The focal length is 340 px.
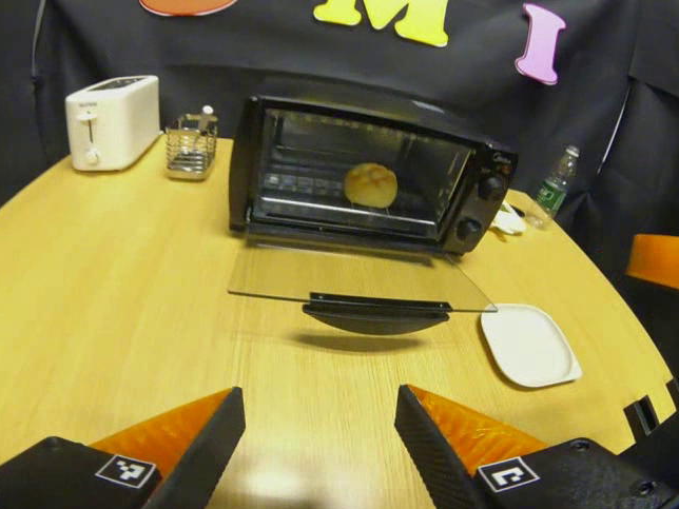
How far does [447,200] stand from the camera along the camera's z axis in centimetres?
41.4

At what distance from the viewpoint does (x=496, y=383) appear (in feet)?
0.987

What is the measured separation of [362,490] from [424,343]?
0.600 ft

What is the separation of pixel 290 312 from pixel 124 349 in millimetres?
168

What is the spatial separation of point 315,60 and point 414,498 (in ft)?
2.902

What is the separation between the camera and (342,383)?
27.7 cm

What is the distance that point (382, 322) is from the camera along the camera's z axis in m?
0.279

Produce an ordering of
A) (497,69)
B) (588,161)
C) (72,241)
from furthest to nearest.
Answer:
1. (588,161)
2. (497,69)
3. (72,241)

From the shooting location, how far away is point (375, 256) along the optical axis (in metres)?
0.438

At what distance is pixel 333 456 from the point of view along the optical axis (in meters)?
0.216

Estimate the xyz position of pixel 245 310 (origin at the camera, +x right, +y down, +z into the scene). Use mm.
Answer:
(-93, 63, 321)

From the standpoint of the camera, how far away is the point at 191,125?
50.6 centimetres

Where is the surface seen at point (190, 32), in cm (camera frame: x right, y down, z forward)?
(-34.4, -58.9, 56.4)

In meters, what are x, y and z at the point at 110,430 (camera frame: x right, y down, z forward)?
(-0.176, 0.155, 0.181)

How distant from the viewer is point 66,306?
0.841 feet

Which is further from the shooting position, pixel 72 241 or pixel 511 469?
pixel 72 241

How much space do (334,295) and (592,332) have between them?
41.7cm

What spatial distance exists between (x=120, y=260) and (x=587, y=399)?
58.8cm

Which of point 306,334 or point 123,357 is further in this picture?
point 306,334

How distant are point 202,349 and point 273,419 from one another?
0.095 meters

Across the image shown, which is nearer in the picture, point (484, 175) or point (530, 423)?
point (530, 423)

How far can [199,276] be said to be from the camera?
1.123ft

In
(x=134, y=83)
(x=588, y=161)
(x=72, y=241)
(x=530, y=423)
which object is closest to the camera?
(x=530, y=423)
